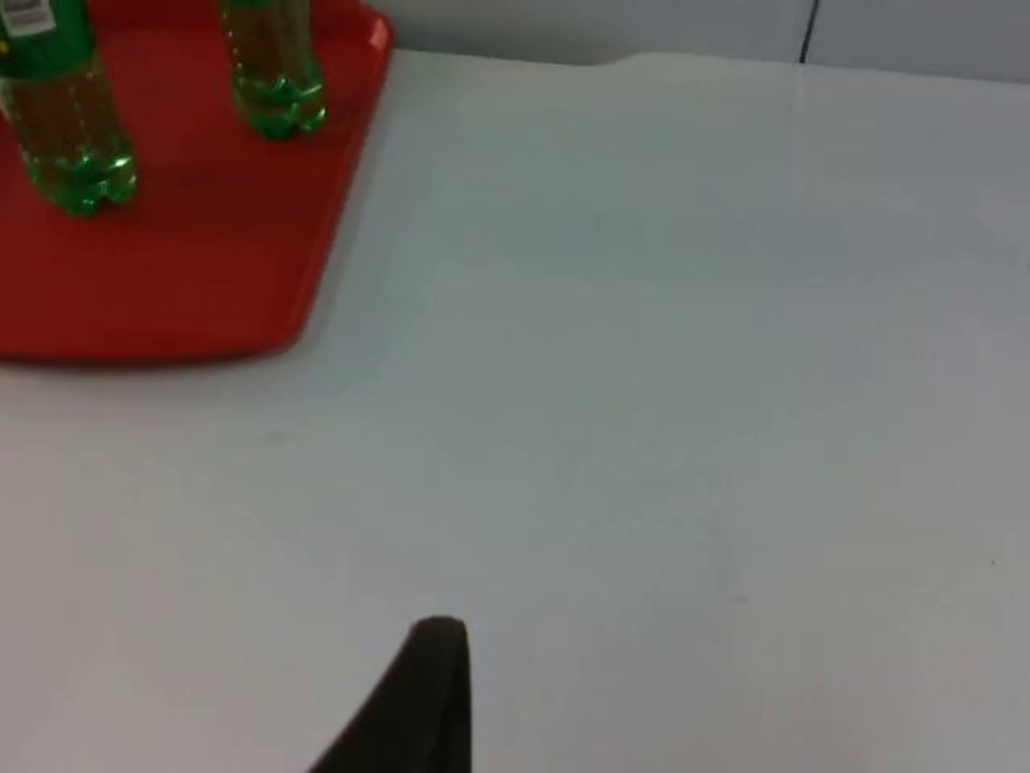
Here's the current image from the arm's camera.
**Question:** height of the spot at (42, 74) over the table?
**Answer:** About 9.8 cm

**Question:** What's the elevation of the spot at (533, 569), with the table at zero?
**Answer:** About 0.0 cm

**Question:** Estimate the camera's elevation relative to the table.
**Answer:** About 38.6 cm

